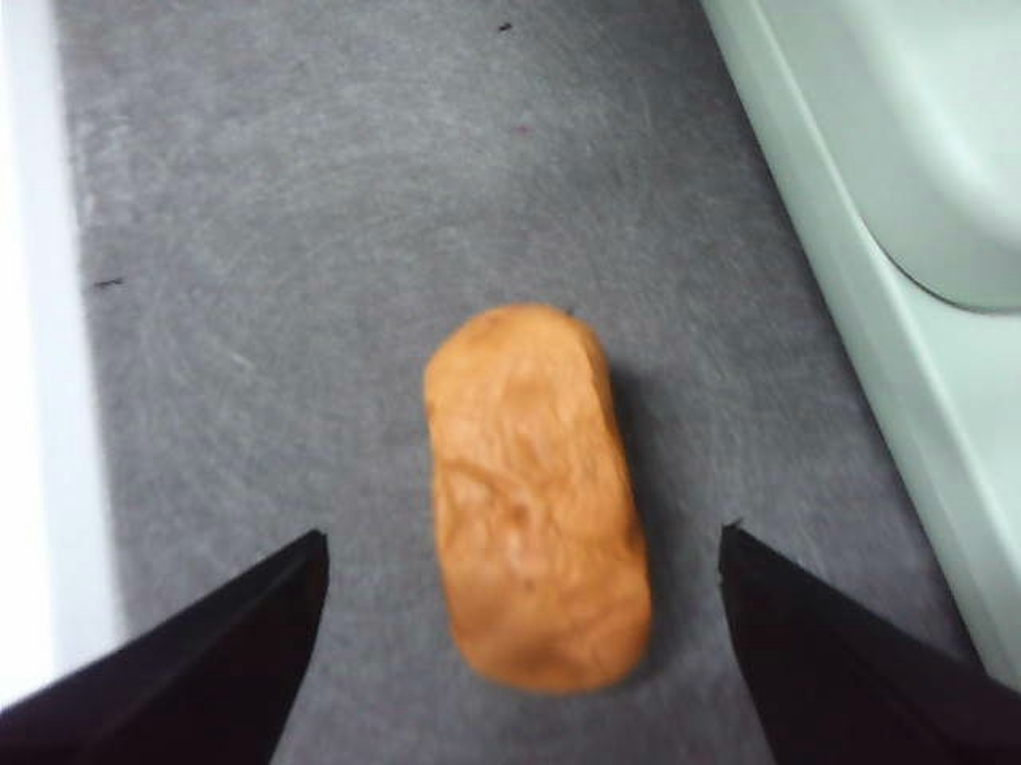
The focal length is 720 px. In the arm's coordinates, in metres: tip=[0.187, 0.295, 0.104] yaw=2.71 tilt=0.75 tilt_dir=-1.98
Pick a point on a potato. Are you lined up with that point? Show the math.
Potato: pixel (535, 496)
Going straight down, the gripper lands at: (528, 579)
Gap right in the picture ≈ 0.001 m
Gap up in the picture ≈ 0.018 m
Picture right, in the arm's axes = (cos(yaw), sin(yaw)) = (cos(2.71), sin(2.71)) = (-0.908, 0.418)
Picture up, in the arm's axes = (-sin(yaw), cos(yaw)) = (-0.418, -0.908)
Move = gap right × picture right + gap up × picture up = 0.001 × (-0.908, 0.418) + 0.018 × (-0.418, -0.908) = (-0.008, -0.016) m
Goal = tip + move = (0.187, 0.295) + (-0.008, -0.016) = (0.179, 0.279) m
Distance to move = √((-0.008)² + (-0.016)²) = 0.018 m
Lined up (within 0.02 m)? 0.018 < 0.02, so yes
